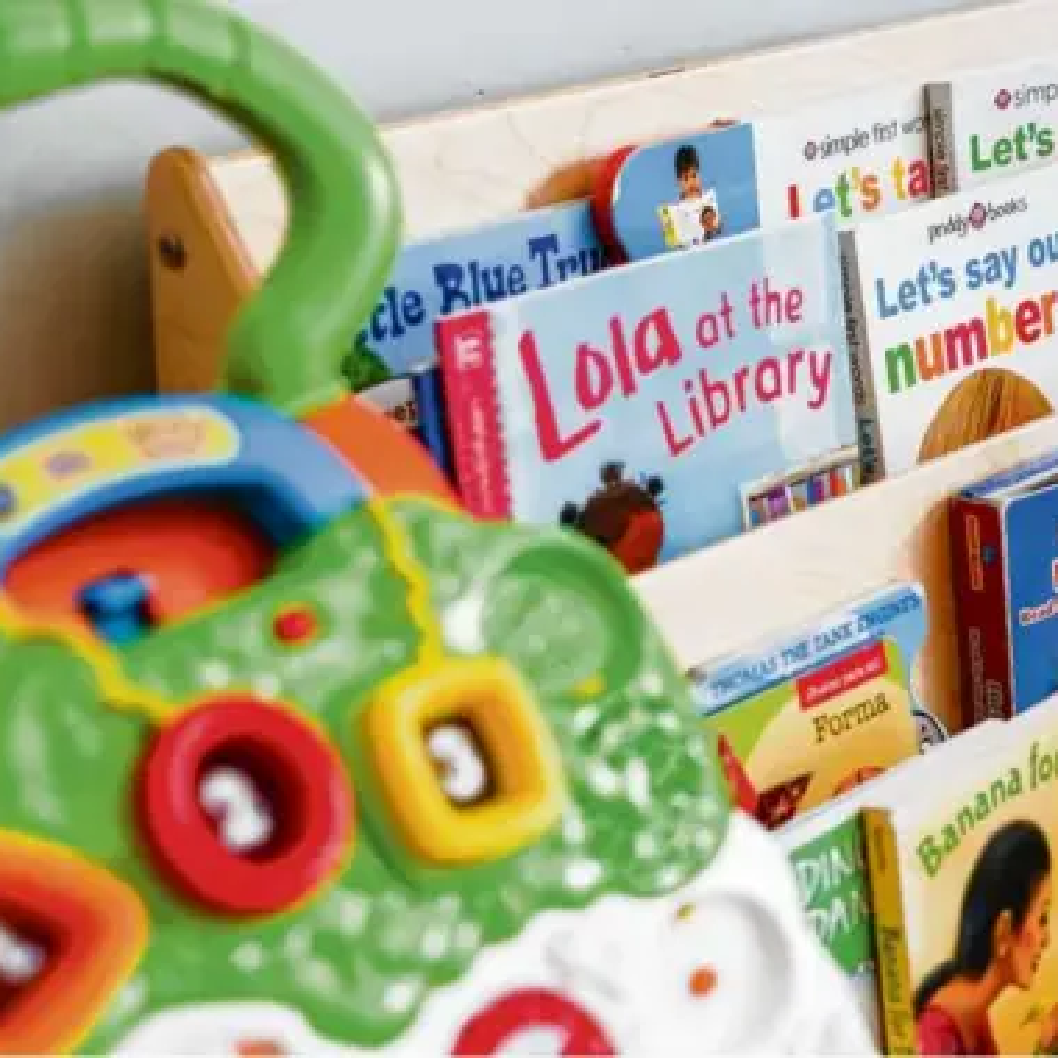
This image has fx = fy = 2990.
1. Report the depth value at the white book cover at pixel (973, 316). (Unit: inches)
69.6 in
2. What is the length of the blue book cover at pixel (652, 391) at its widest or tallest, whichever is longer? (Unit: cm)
22.1 cm
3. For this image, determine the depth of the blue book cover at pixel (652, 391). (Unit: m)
1.608 m
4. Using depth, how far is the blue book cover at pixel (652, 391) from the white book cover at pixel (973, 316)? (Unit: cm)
25.3 cm
